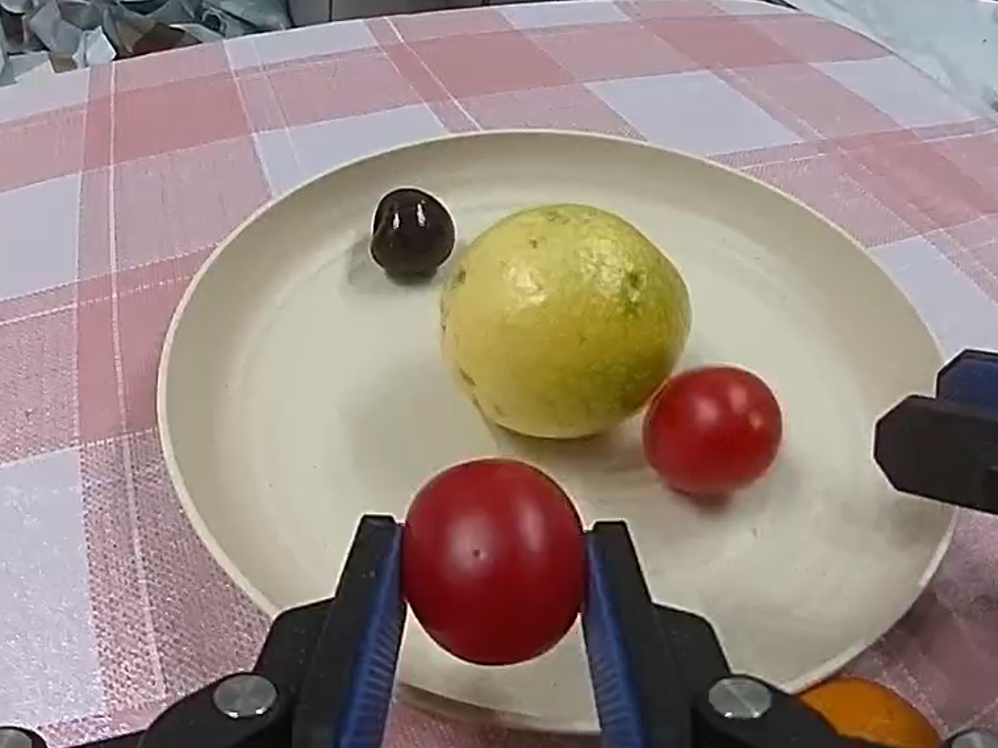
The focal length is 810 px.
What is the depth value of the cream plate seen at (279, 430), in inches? Close to 7.6 inches.
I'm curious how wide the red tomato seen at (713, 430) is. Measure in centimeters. It's about 3.1 centimeters across.
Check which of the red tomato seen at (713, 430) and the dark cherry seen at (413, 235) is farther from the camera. The dark cherry lies farther out.
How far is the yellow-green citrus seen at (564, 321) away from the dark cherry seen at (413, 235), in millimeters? Roughly 77 millimeters in a straight line.
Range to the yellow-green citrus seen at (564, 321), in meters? It's 0.166 meters away.
